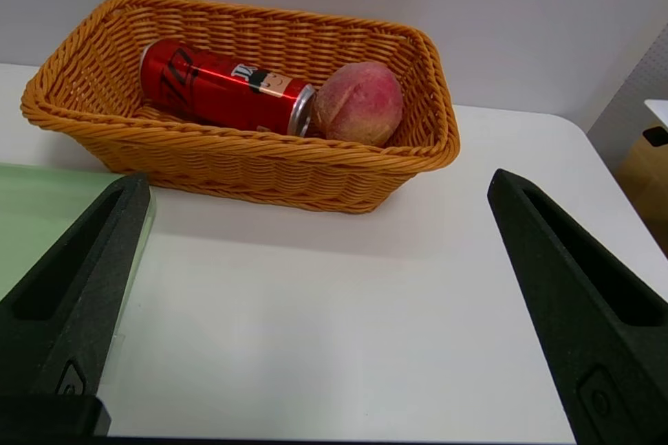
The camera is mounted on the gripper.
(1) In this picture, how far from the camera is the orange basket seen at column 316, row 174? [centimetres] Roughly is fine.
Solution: 32 cm
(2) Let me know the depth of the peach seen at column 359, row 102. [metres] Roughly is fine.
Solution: 0.34 m
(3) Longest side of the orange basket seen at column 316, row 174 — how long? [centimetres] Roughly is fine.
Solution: 30 cm
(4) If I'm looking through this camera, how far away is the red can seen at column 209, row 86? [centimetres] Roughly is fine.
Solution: 38 cm
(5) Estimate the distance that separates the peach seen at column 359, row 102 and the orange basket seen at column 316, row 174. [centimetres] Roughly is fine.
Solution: 7 cm
